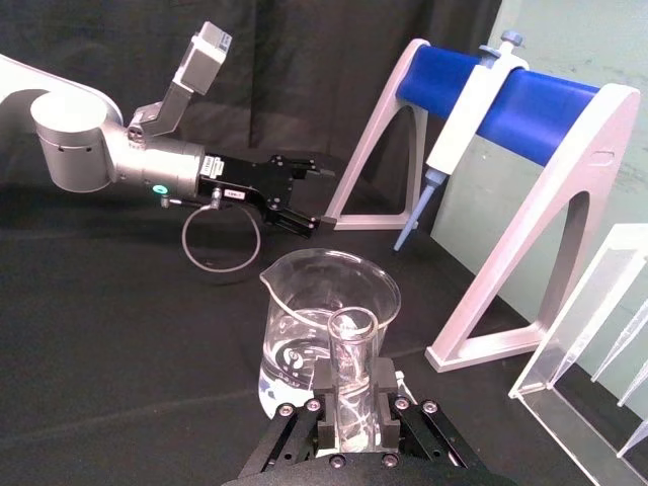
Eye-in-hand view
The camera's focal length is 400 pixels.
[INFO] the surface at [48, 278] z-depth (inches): 16
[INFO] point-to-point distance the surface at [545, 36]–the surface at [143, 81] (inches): 29
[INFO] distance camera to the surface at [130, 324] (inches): 14
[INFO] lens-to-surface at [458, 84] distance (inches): 17
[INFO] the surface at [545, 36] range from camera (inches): 29
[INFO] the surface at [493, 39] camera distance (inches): 33
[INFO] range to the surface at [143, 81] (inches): 28
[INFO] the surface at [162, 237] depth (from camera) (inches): 20
